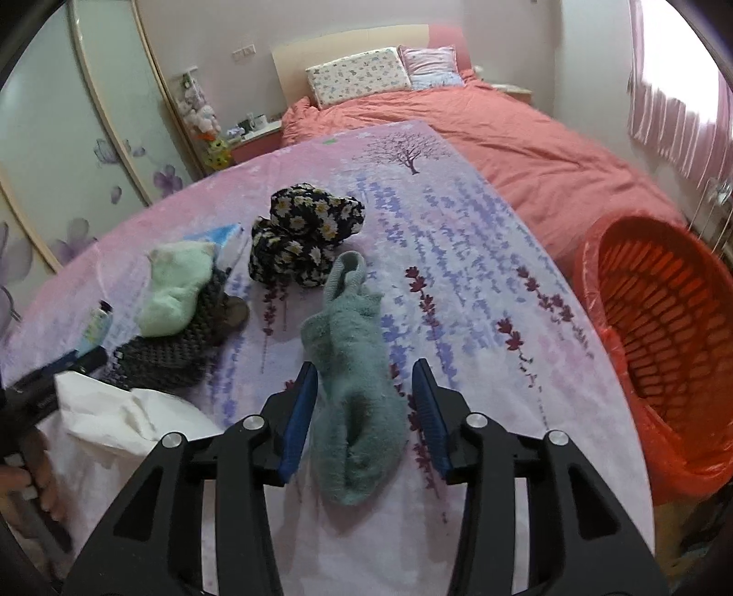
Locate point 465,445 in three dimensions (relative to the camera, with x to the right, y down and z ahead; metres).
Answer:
(0.028, 0.041, 0.069)

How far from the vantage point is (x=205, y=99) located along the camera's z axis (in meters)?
1.465

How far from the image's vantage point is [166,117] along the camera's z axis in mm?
1356

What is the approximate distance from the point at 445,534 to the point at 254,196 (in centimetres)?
32.4

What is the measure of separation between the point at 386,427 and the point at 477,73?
8.291 ft

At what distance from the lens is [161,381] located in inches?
4.87

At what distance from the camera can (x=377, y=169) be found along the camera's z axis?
26.2 centimetres

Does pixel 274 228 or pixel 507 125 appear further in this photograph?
pixel 507 125

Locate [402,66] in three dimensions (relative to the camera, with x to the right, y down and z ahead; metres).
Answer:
(0.245, -1.594, 1.443)

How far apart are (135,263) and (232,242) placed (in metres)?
0.189

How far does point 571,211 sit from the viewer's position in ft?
1.748

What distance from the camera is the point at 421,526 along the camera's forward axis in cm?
8.4

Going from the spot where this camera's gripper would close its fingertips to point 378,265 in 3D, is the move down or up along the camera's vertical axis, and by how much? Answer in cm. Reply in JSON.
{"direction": "up", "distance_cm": 5.7}

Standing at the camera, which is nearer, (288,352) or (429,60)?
(288,352)

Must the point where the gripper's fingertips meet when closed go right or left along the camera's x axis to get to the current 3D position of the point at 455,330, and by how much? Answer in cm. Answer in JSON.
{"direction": "right", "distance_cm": 4.4}

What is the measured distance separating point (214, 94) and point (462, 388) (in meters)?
2.369

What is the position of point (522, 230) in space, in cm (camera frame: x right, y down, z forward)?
(11.2, -4.8, 17.5)

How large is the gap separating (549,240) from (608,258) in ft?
1.090

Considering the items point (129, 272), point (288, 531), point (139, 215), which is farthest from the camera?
point (139, 215)

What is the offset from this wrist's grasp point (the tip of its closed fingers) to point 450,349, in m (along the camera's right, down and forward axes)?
(0.040, -0.012, 0.003)

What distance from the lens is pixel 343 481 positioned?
0.086m

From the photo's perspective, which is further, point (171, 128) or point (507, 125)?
point (171, 128)

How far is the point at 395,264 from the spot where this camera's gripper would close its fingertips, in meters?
0.075

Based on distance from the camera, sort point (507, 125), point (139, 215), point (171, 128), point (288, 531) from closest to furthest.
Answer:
point (288, 531), point (139, 215), point (507, 125), point (171, 128)

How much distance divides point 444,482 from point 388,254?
0.137 m

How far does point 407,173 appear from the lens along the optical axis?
0.248 meters

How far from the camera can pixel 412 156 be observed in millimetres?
271
